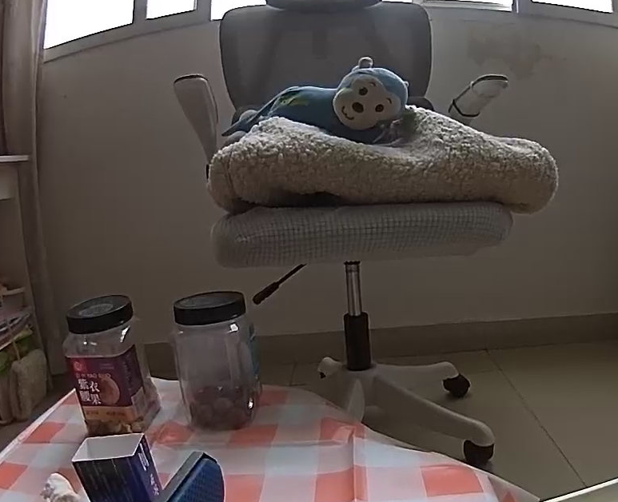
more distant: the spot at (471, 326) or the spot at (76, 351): The spot at (471, 326)
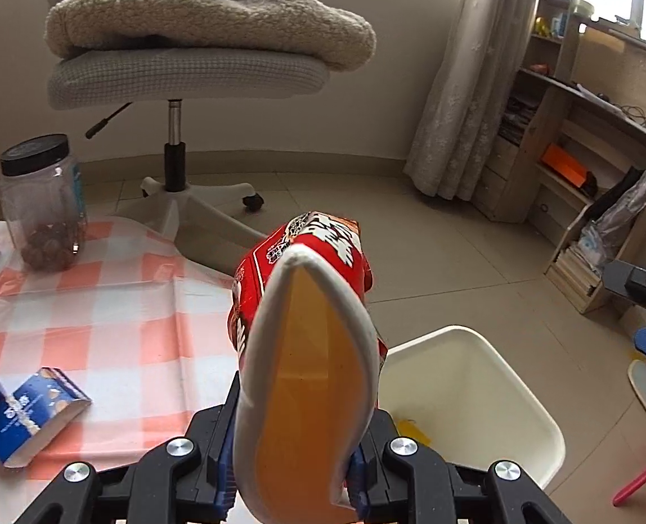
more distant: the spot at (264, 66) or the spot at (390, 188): The spot at (390, 188)
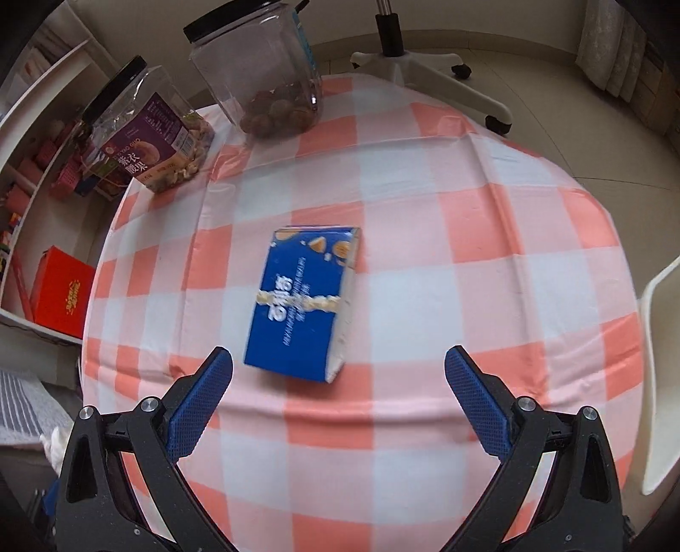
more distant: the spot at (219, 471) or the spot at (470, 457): The spot at (219, 471)
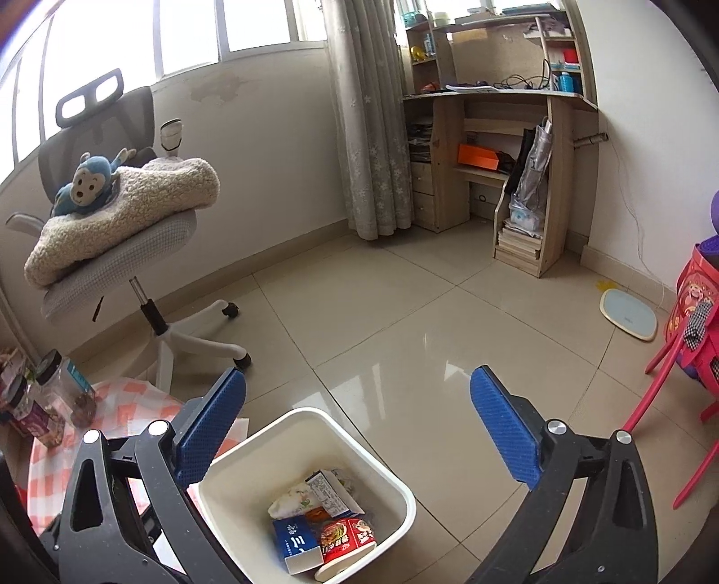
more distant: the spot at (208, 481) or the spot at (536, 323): The spot at (536, 323)
